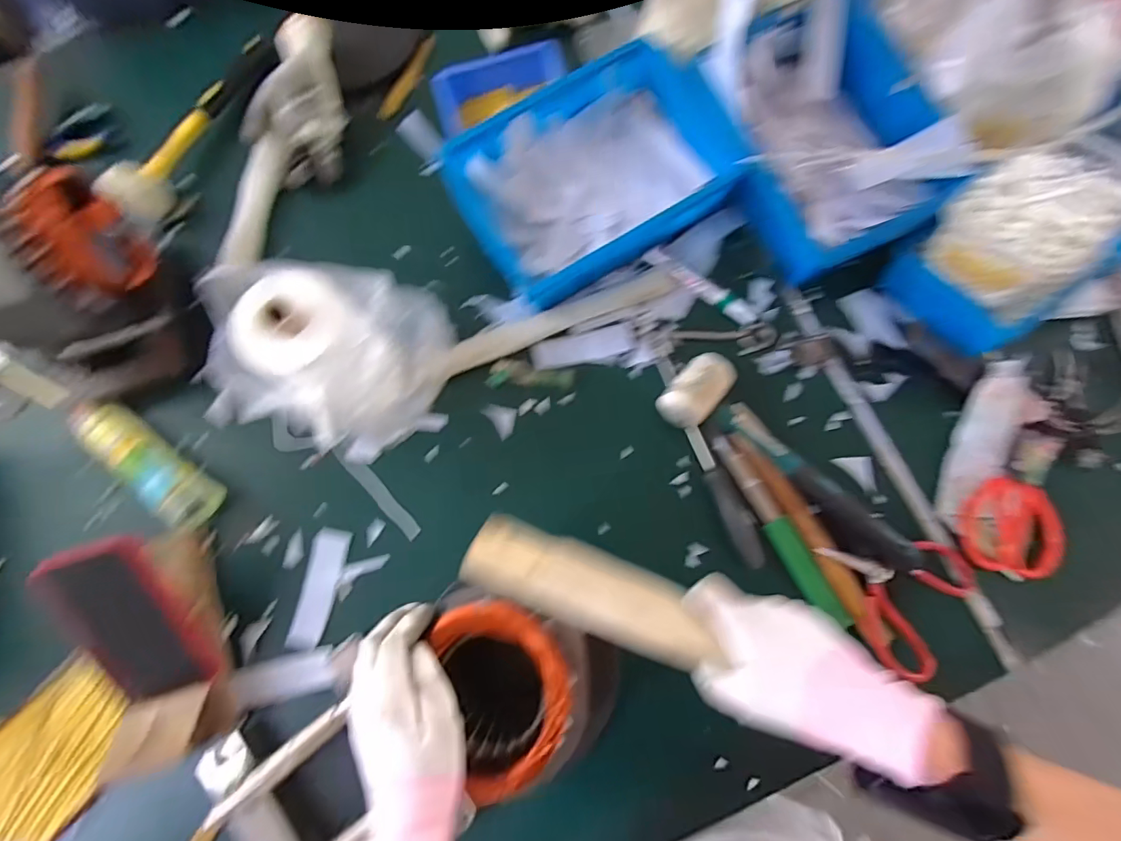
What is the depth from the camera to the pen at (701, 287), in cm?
56.9
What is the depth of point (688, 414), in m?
0.497
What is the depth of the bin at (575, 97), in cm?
56.0
